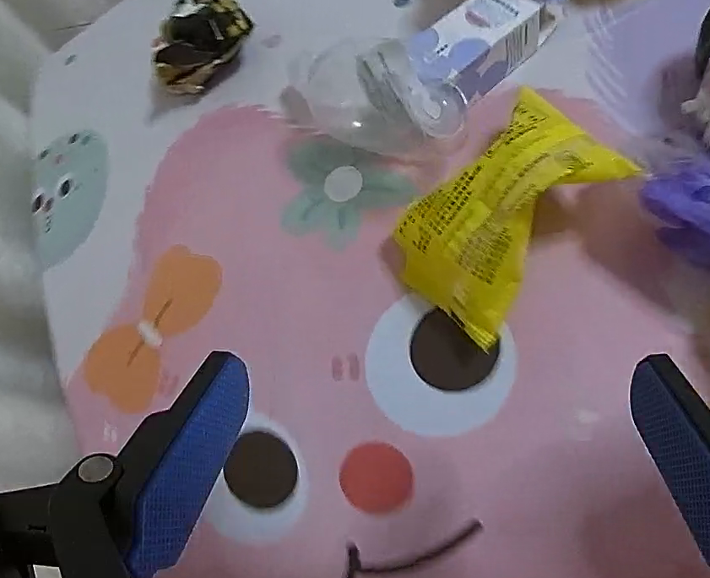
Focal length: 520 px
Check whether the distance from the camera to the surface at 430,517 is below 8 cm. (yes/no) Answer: No.
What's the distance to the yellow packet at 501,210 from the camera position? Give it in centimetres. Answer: 20.2 cm.
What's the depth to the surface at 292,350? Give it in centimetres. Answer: 23.3 cm.
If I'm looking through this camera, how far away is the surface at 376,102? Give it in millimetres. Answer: 241 mm.
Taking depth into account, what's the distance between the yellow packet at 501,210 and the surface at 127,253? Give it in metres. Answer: 0.206 m.
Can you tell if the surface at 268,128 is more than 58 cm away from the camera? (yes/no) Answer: No.
